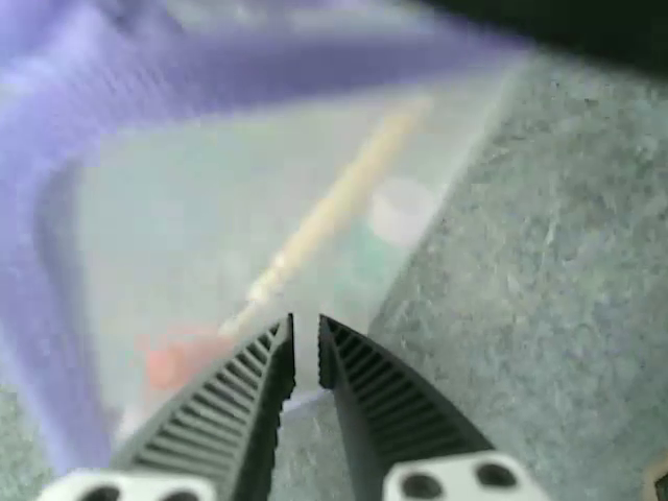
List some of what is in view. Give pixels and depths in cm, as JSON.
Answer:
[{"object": "pouch", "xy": [210, 177], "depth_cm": 32.2}, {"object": "pale pencil-like stick", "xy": [344, 204], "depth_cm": 31.1}]

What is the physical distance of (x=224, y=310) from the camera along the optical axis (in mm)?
288

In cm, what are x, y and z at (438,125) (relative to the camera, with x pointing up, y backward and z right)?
(8.8, -33.2, 7.5)

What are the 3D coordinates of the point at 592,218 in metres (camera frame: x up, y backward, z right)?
(0.021, -0.301, 0.165)

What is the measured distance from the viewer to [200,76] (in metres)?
0.352

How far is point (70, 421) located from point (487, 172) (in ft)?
0.973

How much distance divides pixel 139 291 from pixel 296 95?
0.576 feet

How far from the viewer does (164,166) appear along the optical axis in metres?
0.326

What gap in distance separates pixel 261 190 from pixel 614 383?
240 mm

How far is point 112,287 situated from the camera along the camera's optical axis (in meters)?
0.297

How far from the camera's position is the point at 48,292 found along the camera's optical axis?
29.8 cm

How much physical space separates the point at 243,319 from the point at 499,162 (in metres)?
0.198

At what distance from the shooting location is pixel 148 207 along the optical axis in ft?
1.034

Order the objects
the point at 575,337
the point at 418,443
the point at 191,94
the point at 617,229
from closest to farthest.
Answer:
1. the point at 418,443
2. the point at 575,337
3. the point at 617,229
4. the point at 191,94

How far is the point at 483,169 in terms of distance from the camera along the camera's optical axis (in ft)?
1.044

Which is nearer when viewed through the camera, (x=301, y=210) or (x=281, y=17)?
(x=301, y=210)

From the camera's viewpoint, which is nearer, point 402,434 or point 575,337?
point 402,434

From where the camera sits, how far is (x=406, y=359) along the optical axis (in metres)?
0.271
